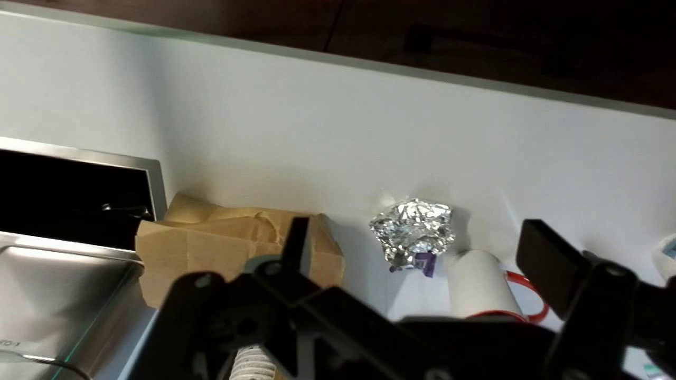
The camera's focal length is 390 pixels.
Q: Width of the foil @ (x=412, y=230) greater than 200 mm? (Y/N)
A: N
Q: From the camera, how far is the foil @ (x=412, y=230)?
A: I'd say 19.2 in.
